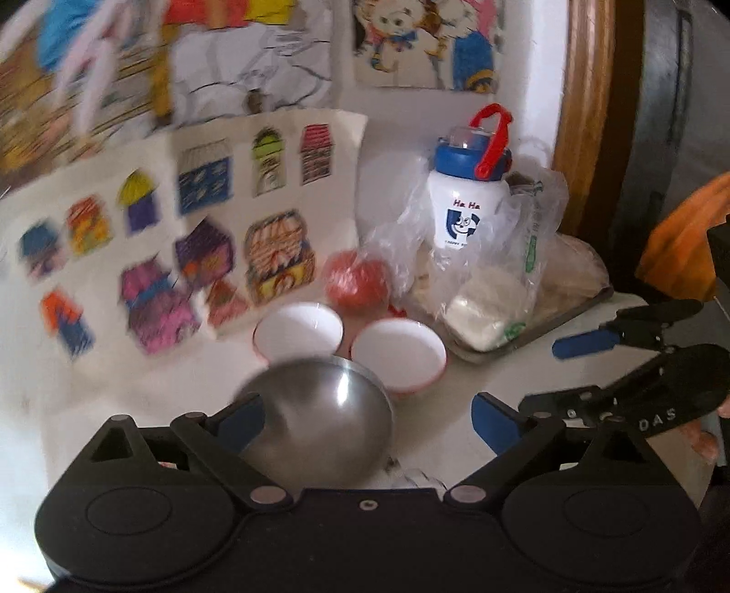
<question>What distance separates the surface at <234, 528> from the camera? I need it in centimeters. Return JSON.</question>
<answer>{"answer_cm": 4.6}</answer>
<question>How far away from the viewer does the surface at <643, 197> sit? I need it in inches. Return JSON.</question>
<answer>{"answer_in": 20.1}</answer>
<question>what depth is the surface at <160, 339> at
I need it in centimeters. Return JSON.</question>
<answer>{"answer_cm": 31.5}</answer>
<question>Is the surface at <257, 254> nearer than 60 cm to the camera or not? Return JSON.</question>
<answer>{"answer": true}</answer>
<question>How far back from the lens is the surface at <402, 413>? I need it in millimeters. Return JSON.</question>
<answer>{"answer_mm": 294}</answer>
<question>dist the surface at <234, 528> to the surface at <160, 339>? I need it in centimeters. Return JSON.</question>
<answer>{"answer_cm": 33.4}</answer>
